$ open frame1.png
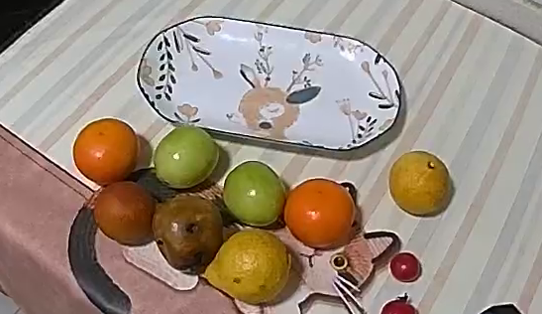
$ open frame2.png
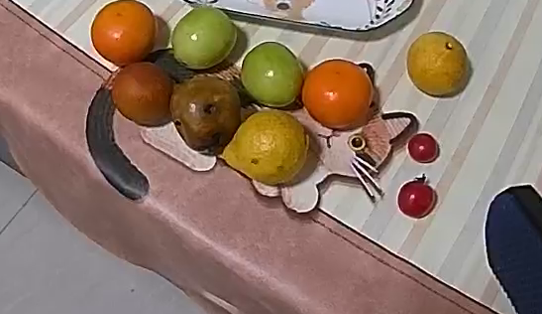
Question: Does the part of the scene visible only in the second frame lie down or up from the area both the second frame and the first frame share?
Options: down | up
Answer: down

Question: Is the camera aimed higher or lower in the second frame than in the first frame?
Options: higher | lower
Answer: lower

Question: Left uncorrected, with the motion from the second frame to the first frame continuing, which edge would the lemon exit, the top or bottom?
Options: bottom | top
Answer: bottom

